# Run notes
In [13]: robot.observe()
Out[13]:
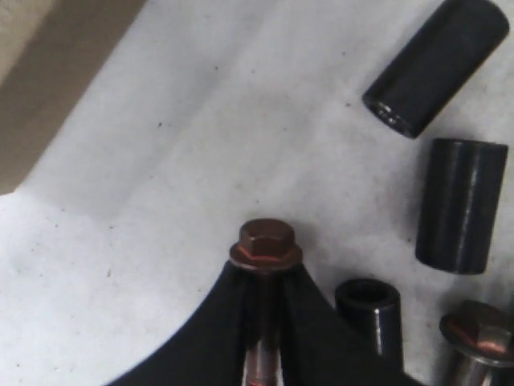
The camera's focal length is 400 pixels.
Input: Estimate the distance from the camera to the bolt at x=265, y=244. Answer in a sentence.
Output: The camera is 4.1 in from the bolt at x=265, y=244.
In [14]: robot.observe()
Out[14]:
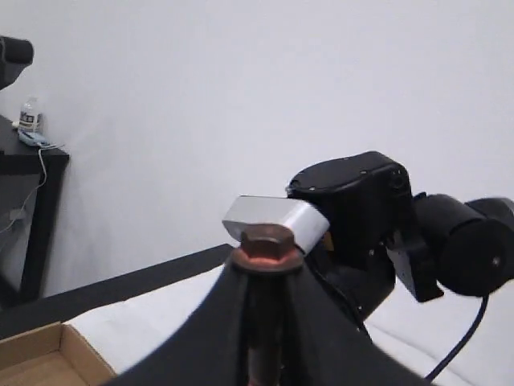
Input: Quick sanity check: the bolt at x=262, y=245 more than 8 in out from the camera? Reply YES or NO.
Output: NO.
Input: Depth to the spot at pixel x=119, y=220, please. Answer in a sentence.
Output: The depth is 50.5 in.
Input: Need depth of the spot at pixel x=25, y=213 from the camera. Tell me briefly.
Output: Maybe 61.2 in.
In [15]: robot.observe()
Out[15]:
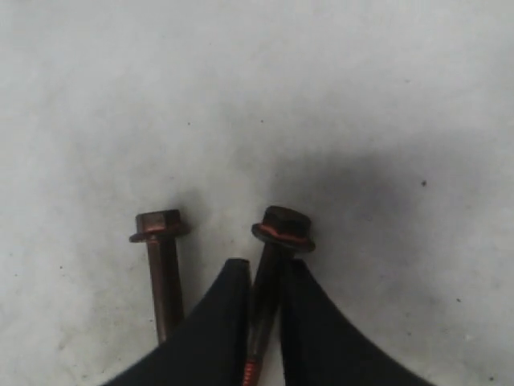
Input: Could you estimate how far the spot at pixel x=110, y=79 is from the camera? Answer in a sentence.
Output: I'd say 6.3 in.
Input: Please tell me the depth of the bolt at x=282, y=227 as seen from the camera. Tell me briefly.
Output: Around 4.4 in.
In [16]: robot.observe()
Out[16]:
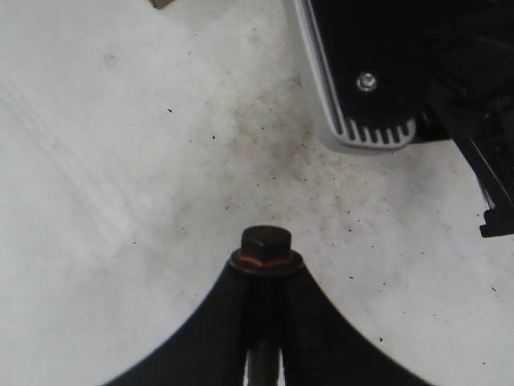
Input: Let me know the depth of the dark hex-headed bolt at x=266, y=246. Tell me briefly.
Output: 4.0 in.
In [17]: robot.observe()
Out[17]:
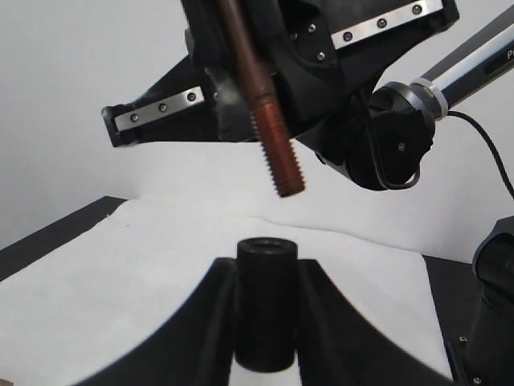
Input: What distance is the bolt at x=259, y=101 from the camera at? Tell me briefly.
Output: Looks like 4.4 in.
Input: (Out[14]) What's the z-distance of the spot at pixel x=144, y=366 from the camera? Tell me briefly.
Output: Roughly 2.6 in from the viewpoint.
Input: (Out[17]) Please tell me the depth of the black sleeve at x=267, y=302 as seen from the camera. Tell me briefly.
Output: Approximately 4.0 in.
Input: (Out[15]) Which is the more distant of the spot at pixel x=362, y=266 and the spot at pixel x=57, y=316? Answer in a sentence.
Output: The more distant is the spot at pixel x=57, y=316.
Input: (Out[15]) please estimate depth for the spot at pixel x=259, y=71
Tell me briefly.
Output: Close to 5.4 in.
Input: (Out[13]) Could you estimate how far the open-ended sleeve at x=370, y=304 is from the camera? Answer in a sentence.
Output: It's about 4.3 in away.
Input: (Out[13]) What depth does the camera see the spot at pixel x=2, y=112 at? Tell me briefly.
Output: Close to 3.3 in.
